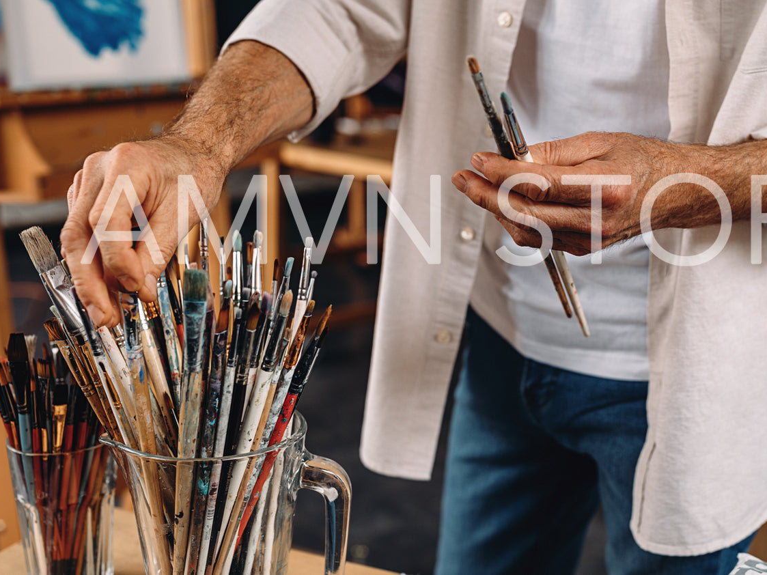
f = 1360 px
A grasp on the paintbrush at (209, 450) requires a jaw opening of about 0.7 cm.
